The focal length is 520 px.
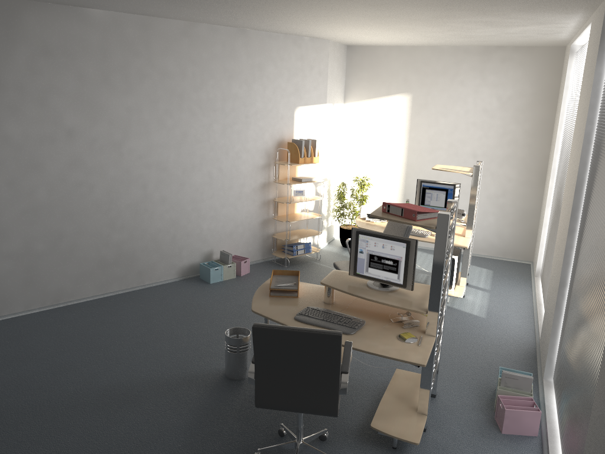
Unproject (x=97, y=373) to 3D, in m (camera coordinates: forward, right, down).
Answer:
(4.26, -1.67, 1.19)

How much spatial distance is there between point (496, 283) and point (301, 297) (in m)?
3.65

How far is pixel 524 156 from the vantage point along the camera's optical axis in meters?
7.33

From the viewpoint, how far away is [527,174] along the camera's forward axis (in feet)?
24.2

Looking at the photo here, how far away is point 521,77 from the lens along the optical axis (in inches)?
281

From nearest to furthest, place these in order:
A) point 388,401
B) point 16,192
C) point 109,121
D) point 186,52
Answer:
point 388,401, point 16,192, point 109,121, point 186,52

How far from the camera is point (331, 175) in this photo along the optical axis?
8027 millimetres

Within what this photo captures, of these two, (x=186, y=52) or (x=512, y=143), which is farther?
(x=512, y=143)

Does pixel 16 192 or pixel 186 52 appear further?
pixel 186 52

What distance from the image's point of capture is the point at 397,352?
325 cm

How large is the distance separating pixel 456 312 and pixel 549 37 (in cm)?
331

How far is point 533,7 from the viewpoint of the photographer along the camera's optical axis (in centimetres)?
414

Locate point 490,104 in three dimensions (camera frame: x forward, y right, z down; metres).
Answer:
(7.35, 2.63, -1.72)

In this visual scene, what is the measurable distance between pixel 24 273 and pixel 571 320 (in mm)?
4928

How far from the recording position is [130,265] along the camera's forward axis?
5962mm

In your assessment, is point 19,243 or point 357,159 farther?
point 357,159

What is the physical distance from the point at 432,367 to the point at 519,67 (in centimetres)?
517

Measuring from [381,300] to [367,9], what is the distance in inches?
101

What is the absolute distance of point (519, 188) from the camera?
7.45m

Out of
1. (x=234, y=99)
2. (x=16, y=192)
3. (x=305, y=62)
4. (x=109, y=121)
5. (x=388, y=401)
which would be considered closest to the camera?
(x=388, y=401)

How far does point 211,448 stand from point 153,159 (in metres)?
3.47

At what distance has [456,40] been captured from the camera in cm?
666

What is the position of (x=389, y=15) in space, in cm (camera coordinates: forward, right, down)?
(480, 79, -194)
